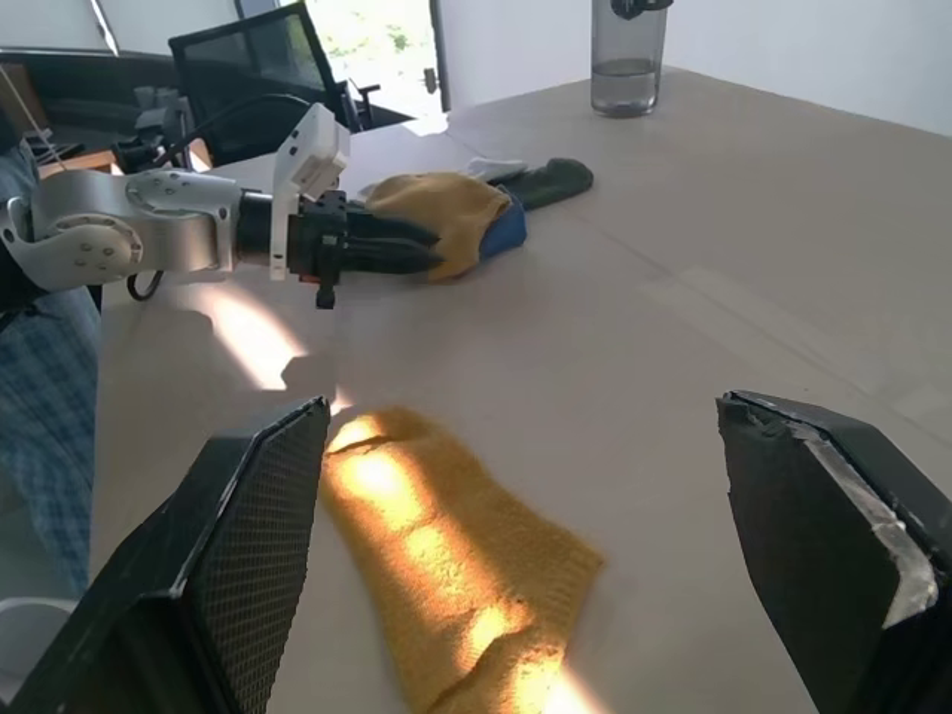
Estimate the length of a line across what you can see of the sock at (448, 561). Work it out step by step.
Physical span ~ 8.5 cm
Edge pixels: (386, 638), (506, 490)
Span in pixels = sqrt((506 - 386)**2 + (638 - 490)**2) = 191 px
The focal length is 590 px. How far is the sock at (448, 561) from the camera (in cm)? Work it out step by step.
Depth = focal length * physical span / span in pixels = 590 * 8.5 / 191 = 26.3 cm
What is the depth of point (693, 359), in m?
0.35
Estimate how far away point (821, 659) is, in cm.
7.0
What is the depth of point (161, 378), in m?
0.39
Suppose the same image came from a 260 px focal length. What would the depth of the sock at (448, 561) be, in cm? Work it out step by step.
Depth = focal length * physical span / span in pixels = 260 * 8.5 / 191 = 11.6 cm
